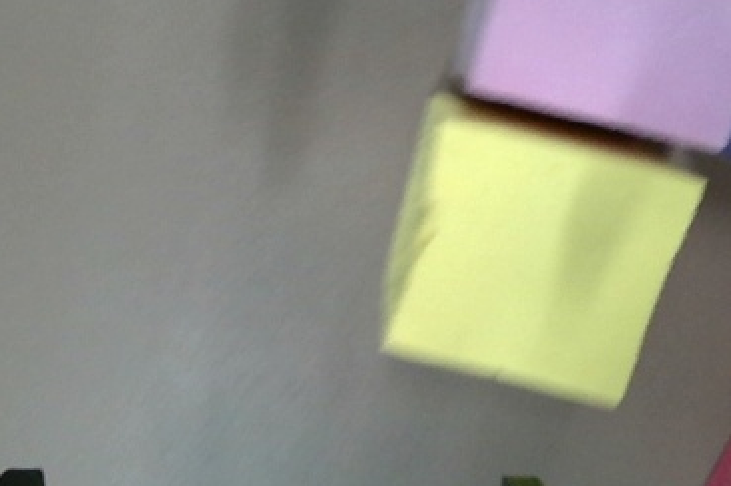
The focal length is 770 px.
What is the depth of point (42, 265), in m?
0.263
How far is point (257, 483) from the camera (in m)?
0.278
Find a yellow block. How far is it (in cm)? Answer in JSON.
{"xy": [540, 232], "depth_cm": 18.2}
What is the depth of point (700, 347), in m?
0.247
